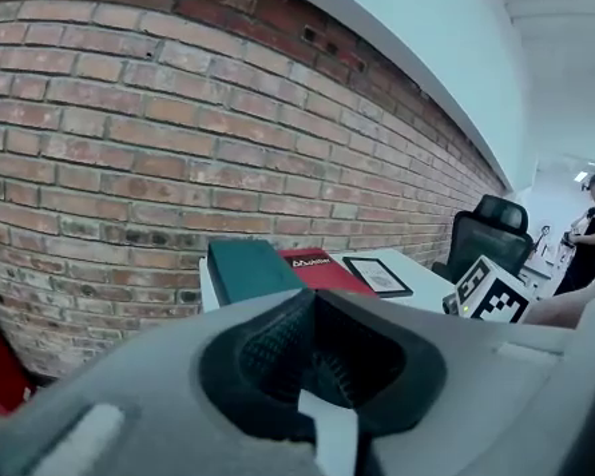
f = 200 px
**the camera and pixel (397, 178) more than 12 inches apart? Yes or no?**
yes

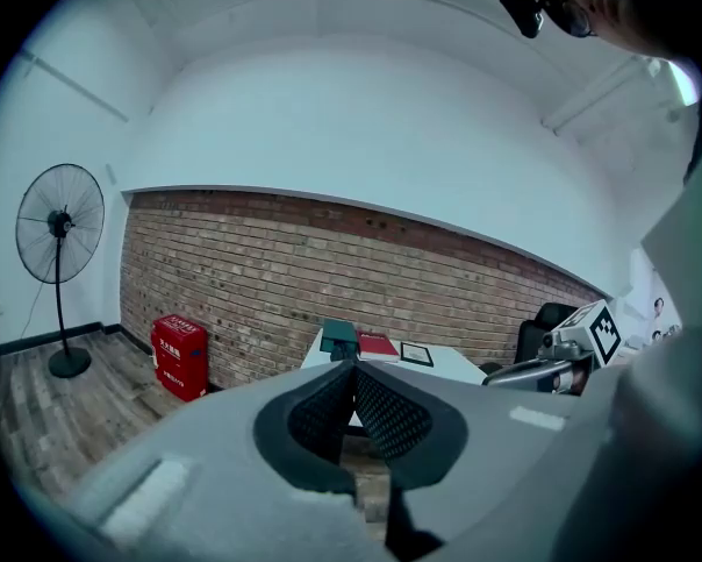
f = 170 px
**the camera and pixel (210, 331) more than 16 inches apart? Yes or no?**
yes

